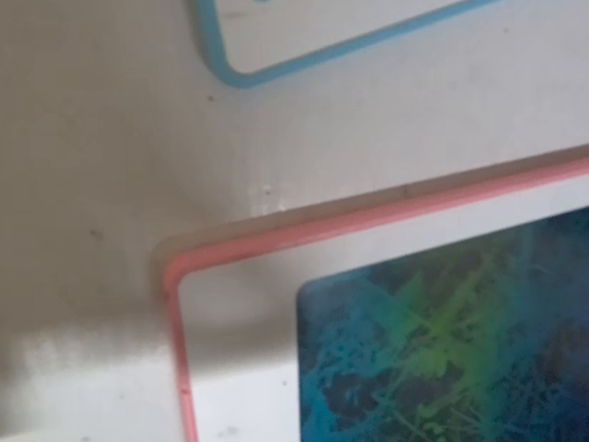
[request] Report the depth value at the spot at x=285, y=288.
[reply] That's 4.6 in.
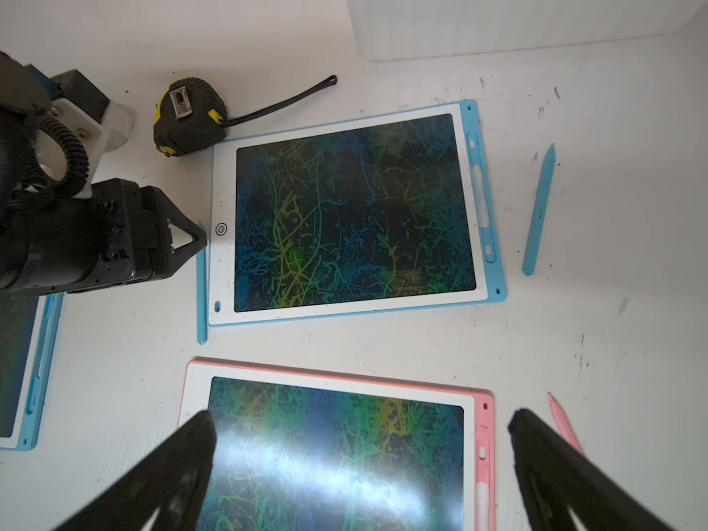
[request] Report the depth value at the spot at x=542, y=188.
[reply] That's 10.6 in.
